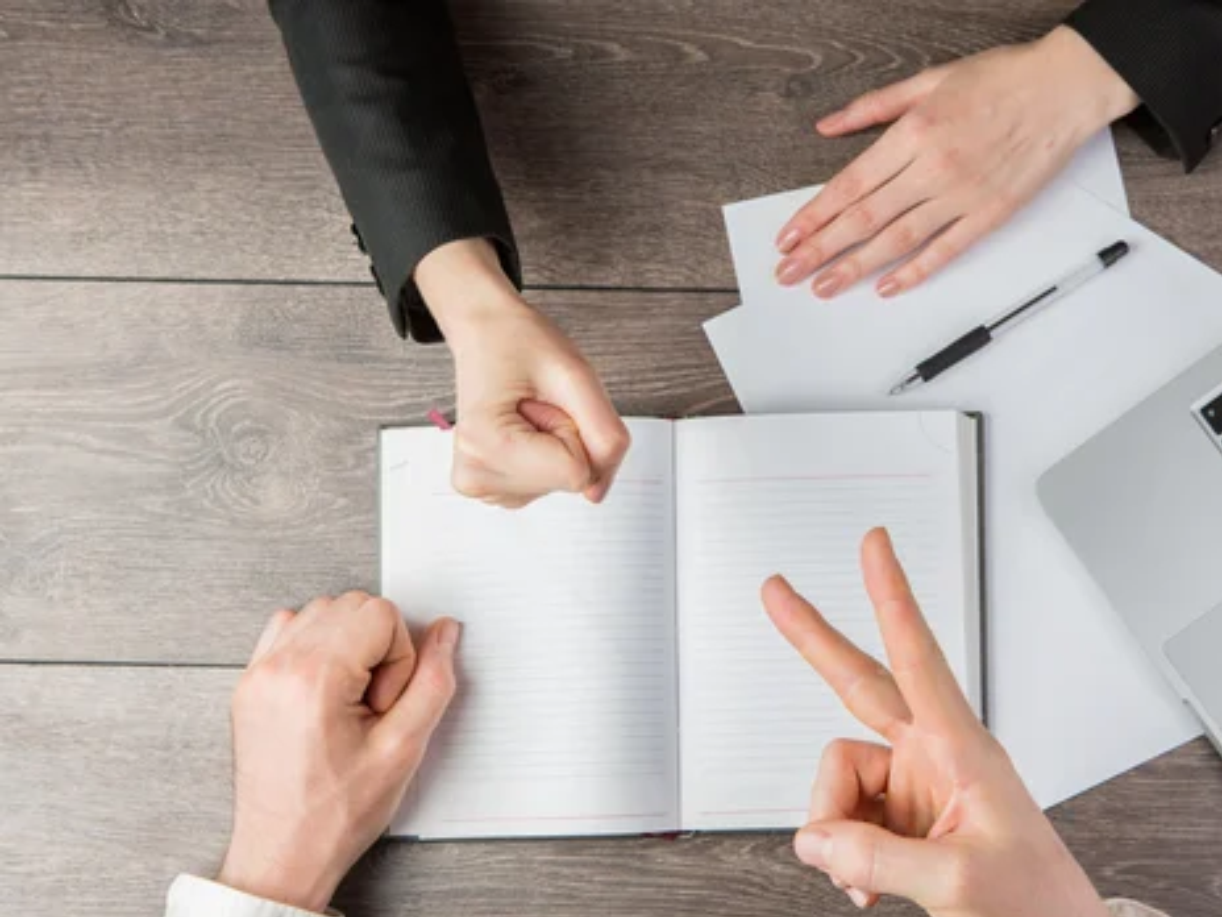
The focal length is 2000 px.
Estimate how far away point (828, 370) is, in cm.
100.8
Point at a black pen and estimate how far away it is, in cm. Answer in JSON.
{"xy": [1009, 320], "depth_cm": 100.6}
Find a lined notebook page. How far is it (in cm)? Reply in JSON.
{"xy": [815, 549], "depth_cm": 98.5}
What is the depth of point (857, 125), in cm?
101.0
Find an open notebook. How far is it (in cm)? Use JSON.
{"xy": [670, 617], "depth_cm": 98.3}
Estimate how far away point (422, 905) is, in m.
0.992
